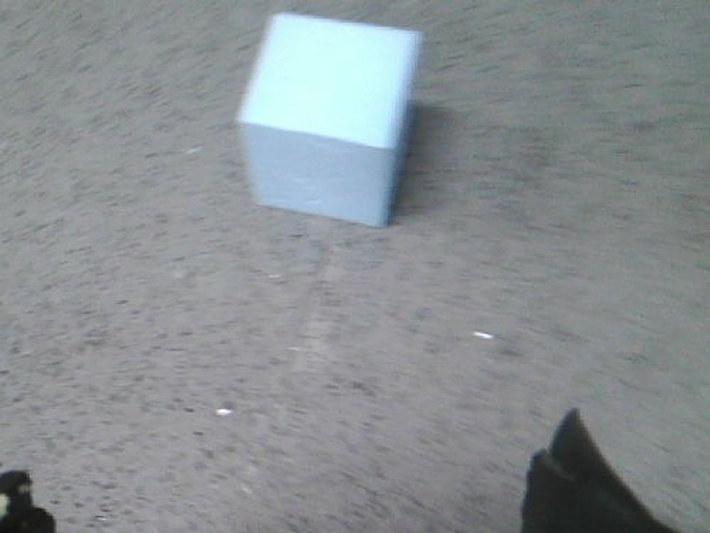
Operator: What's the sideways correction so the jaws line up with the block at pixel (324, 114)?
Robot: right by 0.7 in
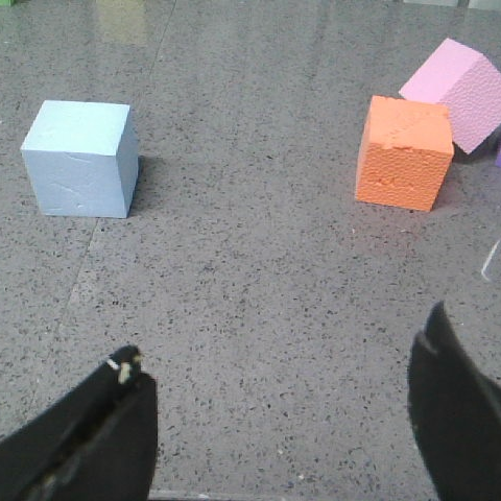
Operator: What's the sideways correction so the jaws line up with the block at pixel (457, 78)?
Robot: right by 5.6 in
